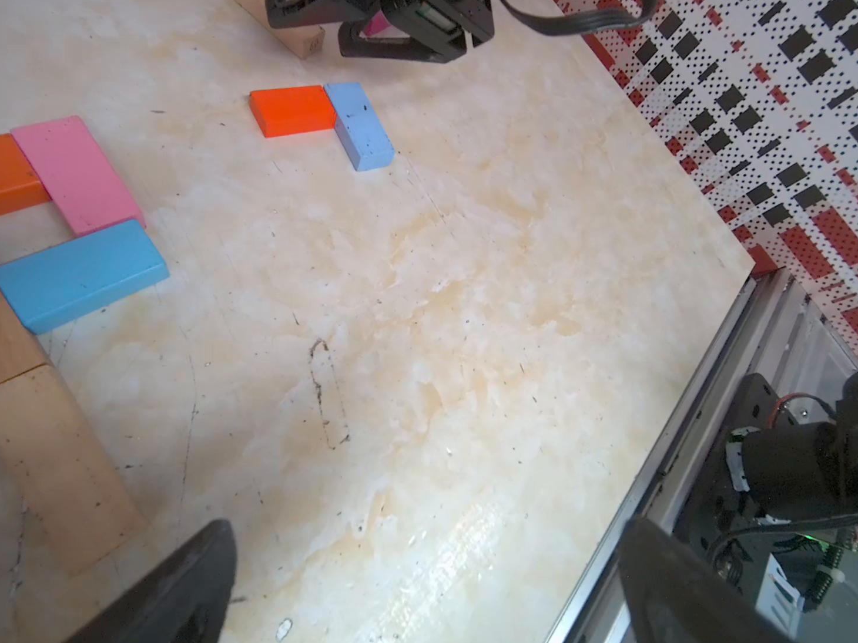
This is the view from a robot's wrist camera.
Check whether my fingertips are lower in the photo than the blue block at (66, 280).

yes

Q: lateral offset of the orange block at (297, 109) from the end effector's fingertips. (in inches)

3.4 inches to the left

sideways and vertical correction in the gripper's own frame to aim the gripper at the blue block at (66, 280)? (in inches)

6.3 inches to the left / 0.9 inches up

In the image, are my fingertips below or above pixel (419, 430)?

below

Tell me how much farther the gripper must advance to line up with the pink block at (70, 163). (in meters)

0.142 meters

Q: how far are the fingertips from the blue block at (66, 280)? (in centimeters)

19.2 centimeters

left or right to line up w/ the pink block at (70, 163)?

left

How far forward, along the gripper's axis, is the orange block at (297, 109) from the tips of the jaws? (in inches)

9.1 inches

